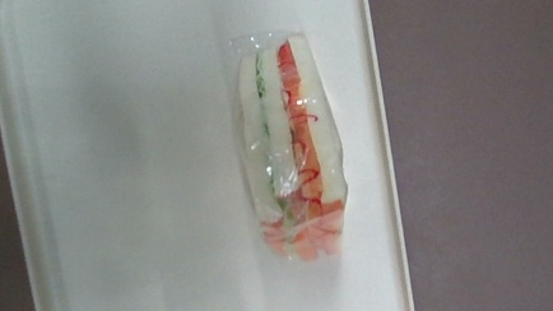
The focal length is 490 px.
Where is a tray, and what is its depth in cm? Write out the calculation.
Position in the image: (122, 135)
Edge pixels: (21, 236), (393, 174)
Size in pixels = sqrt((393 - 21)**2 + (236 - 174)**2) = 377 px
Physical size ~ 27.3 cm
Distance from the camera = focal length * physical size / size in pixels = 490 * 27.3 / 377 = 35.5 cm
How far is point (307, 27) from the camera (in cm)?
34.0
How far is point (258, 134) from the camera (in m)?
0.281
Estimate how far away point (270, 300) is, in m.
0.353
